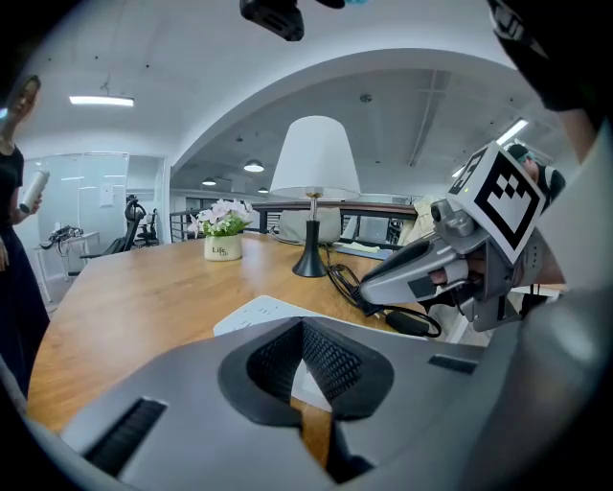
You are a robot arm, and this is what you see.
Prompt: dist the surface at (196, 252) to the surface at (405, 201) (cm)? Just the number.
Response: 621

Prompt: Out of the surface at (211, 315) and the surface at (247, 283), which is closer in?
Response: surface at (211, 315)

Prompt: Does the surface at (208, 263) sit beyond the 27 cm mark from the camera? Return a boolean.
Response: True

Prompt: In this picture, how far from the camera is the surface at (320, 295) (cm)? Just the number.
Response: 27

